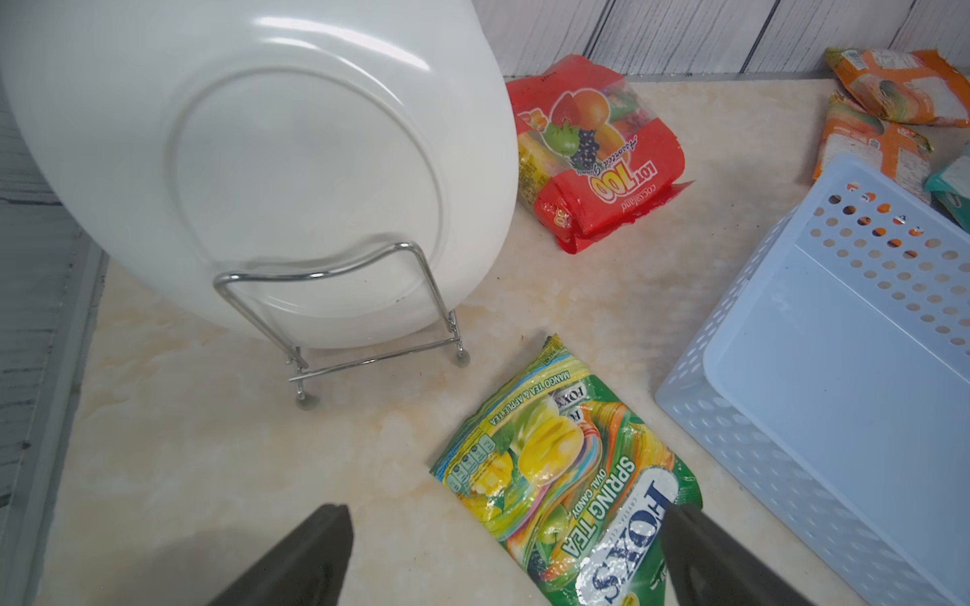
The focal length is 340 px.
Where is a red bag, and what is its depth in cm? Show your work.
Pixel: (601, 156)
Edge pixels: (545, 72), (628, 222)
Span in pixels = sqrt((628 - 545)^2 + (222 - 72)^2) = 171 px
Actual span ≈ 14.5 cm
Distance from the camera = focal length * actual span / span in pixels = 340 * 14.5 / 171 = 28.8 cm
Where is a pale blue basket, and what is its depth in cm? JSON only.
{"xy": [816, 386], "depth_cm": 28.9}
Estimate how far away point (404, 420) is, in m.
0.245
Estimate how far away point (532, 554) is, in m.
0.214
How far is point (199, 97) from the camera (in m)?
0.112
